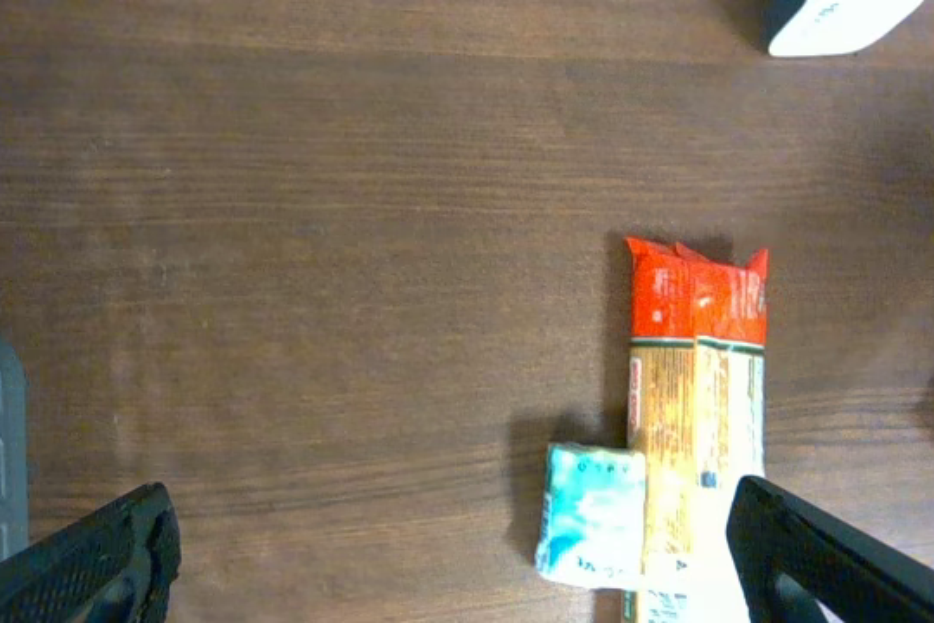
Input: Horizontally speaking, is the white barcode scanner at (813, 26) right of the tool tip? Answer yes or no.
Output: Yes.
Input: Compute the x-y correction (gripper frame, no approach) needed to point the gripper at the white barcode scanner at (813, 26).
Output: It's 9.3 in right and 3.2 in up in the gripper's frame.
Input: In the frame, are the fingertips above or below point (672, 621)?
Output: The fingertips appear above point (672, 621) in the frame.
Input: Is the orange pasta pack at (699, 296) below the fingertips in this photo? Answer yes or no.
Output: No.
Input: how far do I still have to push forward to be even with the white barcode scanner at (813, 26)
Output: 13.6 in more.
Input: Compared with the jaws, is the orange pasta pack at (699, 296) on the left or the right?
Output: Right, no doubt.
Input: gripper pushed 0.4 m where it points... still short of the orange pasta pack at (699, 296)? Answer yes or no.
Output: No.
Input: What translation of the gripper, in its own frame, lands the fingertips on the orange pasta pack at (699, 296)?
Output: The hand-frame displacement from the fingertips to the orange pasta pack at (699, 296) is 5.7 in right, 2.6 in down and 9.2 in forward.
